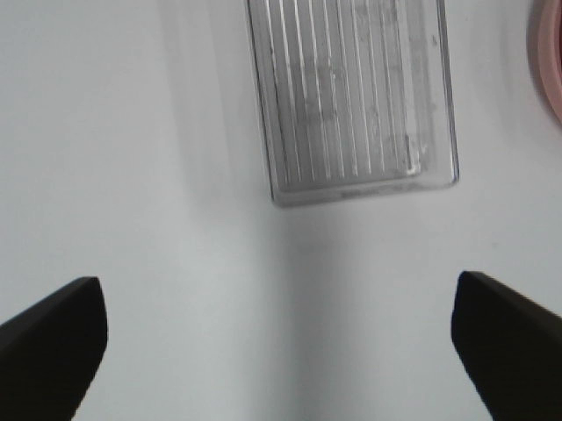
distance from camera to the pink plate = 32.6 centimeters
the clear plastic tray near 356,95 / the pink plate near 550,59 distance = 14.4 centimeters
